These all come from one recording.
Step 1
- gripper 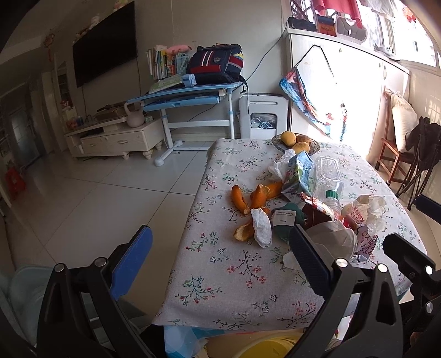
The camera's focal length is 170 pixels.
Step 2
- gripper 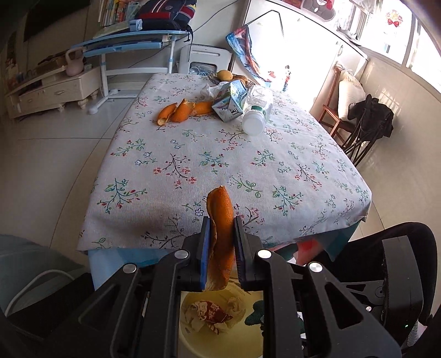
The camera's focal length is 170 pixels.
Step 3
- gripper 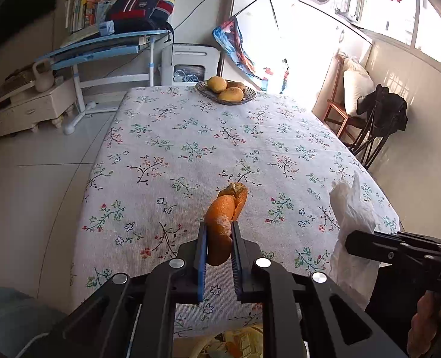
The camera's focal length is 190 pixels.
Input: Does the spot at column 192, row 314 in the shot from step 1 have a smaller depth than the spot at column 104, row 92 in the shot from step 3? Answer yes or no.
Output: yes
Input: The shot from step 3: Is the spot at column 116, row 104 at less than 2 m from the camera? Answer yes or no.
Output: yes
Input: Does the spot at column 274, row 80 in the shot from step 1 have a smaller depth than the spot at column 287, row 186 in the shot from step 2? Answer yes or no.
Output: no
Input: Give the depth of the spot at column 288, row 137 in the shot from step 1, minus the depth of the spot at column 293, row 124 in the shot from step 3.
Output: 0.090 m
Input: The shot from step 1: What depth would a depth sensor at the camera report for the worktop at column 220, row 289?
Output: ~0.181 m
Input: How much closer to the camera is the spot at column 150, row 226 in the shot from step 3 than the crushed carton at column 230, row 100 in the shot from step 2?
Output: 0.098 m
